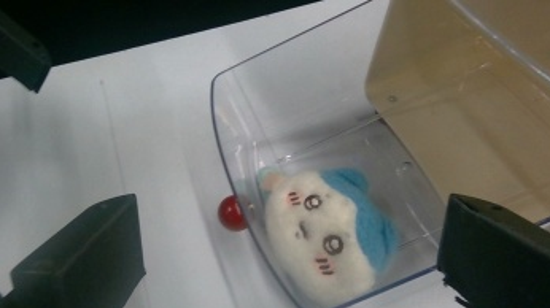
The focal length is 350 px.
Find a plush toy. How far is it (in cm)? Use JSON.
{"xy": [333, 235], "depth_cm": 14.6}
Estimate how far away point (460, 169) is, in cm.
18.5
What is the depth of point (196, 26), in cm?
30.2
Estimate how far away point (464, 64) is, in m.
0.215
